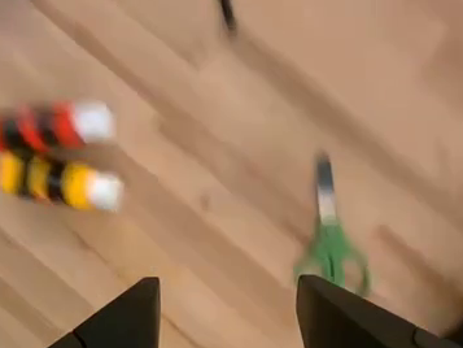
Prompt: What depth does the camera see the green scissors at?
Response: It's 322 mm away.

Prompt: To center the gripper on the green scissors, go left or right?
Response: Right, no doubt.

